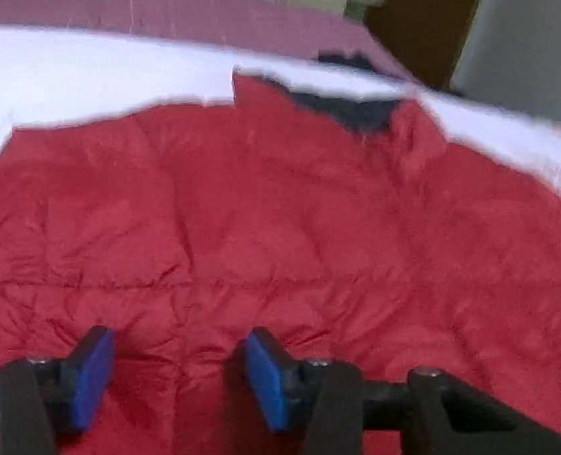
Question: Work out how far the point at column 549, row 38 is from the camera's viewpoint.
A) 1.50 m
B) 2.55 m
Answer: B

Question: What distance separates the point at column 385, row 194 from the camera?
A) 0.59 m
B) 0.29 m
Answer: B

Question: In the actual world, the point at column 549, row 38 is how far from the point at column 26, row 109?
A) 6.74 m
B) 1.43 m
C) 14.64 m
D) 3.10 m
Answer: D

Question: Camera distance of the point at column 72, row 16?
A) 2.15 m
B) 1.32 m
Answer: B

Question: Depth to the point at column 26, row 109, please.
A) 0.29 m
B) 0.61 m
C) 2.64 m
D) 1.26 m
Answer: A

